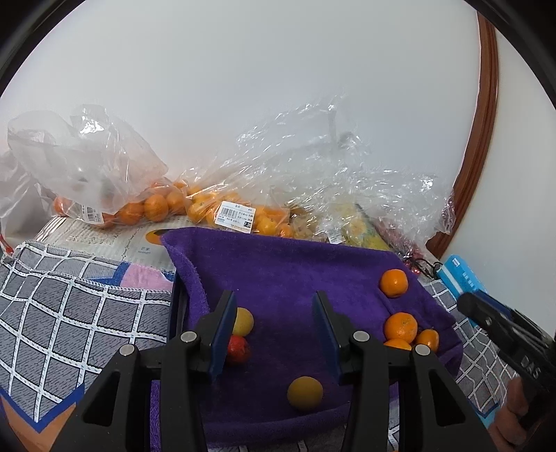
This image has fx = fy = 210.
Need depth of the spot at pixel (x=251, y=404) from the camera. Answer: 122 mm
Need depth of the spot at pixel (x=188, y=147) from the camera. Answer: 319 mm
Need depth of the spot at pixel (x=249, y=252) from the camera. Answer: 250 mm
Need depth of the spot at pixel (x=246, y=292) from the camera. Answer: 219 mm
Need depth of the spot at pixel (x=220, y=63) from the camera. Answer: 249 mm
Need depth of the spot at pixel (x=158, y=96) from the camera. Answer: 255 mm
